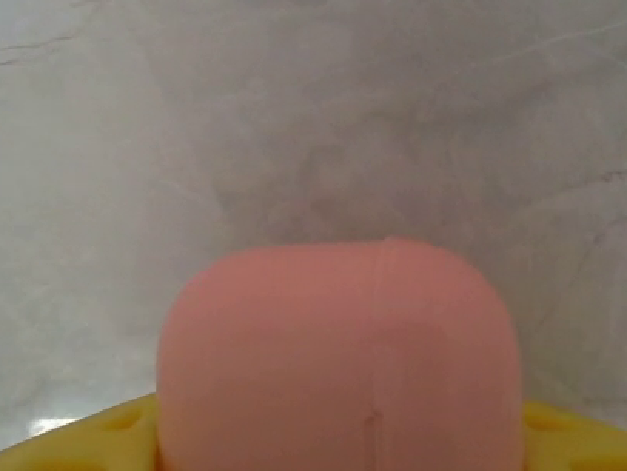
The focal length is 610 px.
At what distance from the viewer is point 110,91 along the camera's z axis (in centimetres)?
9.7

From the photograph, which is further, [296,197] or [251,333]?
[296,197]

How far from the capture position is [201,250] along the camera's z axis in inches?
4.01

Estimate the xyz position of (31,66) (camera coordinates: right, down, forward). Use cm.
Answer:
(-4.6, -2.8, 9.8)

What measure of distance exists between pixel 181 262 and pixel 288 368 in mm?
43

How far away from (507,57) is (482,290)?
0.036 meters

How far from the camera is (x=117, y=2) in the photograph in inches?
3.64

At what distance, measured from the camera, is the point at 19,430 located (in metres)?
0.121

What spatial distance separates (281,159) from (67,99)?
3.7 cm

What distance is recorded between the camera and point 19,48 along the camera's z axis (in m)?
0.098

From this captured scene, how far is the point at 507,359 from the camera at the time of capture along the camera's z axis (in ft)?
0.223

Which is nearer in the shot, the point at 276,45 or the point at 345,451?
the point at 345,451

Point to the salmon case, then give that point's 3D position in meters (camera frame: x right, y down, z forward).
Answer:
[338, 405], at (0.003, 0.018, 0.065)

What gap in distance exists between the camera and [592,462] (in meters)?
0.069

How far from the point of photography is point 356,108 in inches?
3.54

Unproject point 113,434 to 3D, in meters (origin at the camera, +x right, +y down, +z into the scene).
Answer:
(-0.025, 0.025, 0.079)

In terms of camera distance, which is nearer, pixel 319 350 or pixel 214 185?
pixel 319 350

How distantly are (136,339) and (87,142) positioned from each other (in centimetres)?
3.6
